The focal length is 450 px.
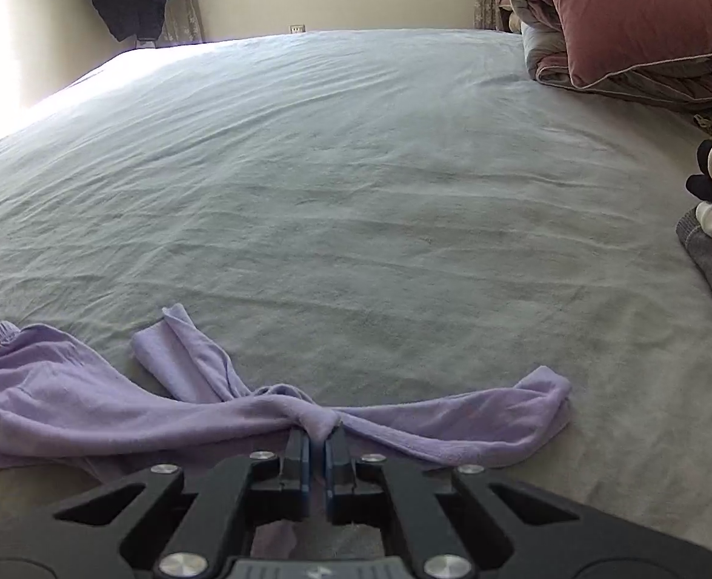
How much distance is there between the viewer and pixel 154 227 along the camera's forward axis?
0.451 m

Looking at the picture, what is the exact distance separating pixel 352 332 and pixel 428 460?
129 mm

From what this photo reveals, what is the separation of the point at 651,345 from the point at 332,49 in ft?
3.493

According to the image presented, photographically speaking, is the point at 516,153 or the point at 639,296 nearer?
the point at 639,296

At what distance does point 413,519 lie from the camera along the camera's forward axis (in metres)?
0.068

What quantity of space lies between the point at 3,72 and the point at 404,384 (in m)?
2.312

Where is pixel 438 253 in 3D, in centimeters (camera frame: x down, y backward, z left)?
(-3.1, -38.0, -7.0)

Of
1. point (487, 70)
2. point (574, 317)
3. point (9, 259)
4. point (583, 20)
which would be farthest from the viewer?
point (487, 70)

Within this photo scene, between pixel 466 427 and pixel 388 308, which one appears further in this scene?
pixel 388 308

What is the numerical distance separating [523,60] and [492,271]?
0.856 m

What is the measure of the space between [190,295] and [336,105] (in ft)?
1.536

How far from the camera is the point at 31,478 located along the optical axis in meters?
0.211

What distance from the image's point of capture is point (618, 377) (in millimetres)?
267

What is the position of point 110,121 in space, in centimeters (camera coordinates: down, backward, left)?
(-37.5, -82.2, 51.7)

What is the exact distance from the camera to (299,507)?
9.0 cm

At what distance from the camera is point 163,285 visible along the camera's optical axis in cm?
36.9

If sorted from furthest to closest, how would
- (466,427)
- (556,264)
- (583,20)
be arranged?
(583,20) > (556,264) > (466,427)

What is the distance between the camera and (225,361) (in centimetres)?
29.5

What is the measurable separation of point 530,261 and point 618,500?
21.5 cm

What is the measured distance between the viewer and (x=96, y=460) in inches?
7.92

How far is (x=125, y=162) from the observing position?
1.995ft

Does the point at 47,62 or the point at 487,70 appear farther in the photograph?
the point at 47,62

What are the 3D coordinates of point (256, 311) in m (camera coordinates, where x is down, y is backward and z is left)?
(0.016, -0.338, 0.076)
